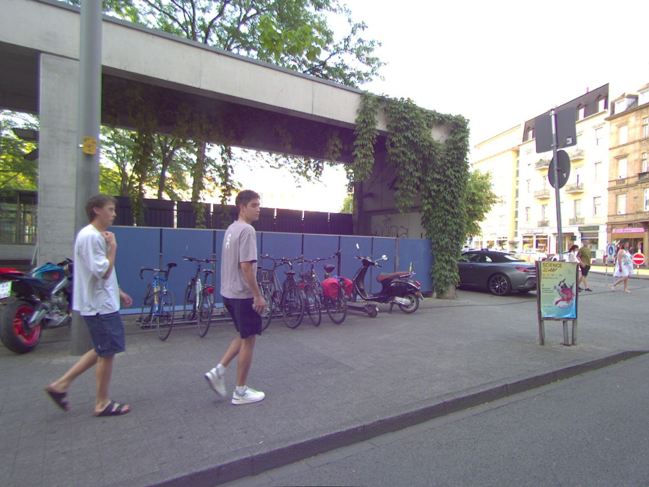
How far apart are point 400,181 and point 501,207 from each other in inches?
2427

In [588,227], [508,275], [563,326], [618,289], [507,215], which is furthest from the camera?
[507,215]

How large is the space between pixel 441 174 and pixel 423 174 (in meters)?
0.65

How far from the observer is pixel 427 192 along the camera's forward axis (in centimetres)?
1125

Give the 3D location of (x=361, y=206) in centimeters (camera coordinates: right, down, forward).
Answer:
(133, -127, 1428)

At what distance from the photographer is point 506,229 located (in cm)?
6430

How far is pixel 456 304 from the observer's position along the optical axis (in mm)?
9775

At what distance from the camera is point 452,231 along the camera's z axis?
11302 mm

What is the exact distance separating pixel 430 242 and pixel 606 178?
45.9 m

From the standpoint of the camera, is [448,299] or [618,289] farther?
[618,289]

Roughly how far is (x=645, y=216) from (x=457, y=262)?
1496 inches

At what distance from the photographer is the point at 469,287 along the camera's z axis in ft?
45.1

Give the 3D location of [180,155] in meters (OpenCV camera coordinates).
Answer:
(-10.14, -5.94, 28.11)

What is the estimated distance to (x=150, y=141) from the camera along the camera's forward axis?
8405 millimetres

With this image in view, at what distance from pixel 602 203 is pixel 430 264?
150 ft

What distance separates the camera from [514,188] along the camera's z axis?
6432 cm

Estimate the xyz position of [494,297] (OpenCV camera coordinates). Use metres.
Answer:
(4.94, 1.50, 11.61)

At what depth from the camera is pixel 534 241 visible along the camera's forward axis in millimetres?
58949

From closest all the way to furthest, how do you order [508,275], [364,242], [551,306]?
[551,306] < [364,242] < [508,275]

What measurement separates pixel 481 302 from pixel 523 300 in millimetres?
1921

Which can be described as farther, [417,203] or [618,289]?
[618,289]

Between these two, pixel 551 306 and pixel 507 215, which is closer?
pixel 551 306

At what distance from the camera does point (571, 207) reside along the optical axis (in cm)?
5118
